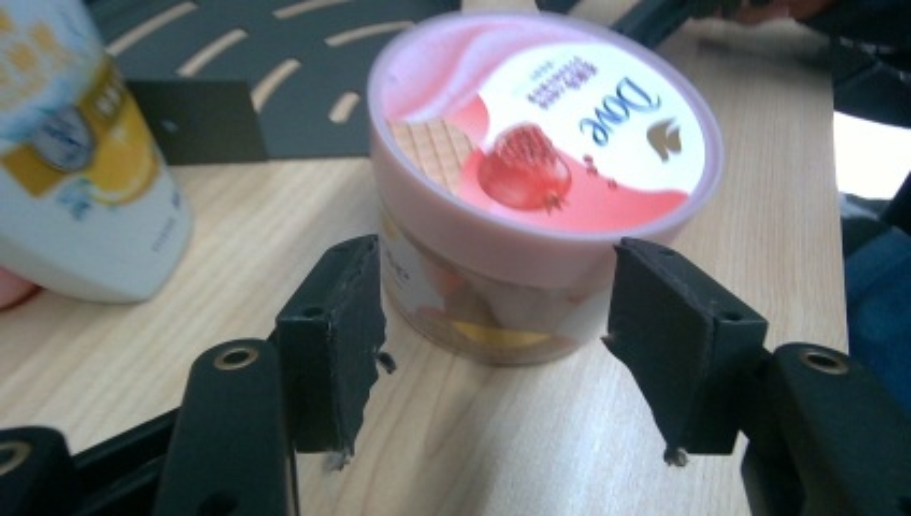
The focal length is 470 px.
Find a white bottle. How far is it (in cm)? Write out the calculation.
Position in the image: (95, 222)
Endpoints: (95, 29), (95, 299)
Size in the image = 299 - 29 = 270 px
Actual size ≈ 7.6 cm
Depth = focal length × actual size / size in the image = 470 × 7.6 / 270 = 13.2 cm
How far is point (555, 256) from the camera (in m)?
0.109
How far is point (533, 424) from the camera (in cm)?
14.6
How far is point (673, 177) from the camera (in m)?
0.119
